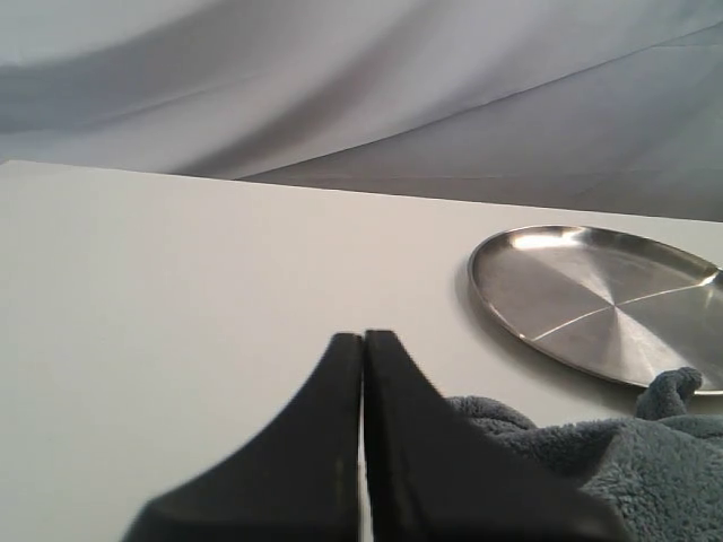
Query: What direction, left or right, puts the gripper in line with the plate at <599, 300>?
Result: right
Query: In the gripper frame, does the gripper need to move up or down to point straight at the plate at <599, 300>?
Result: down
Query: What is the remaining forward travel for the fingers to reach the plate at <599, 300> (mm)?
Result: 349
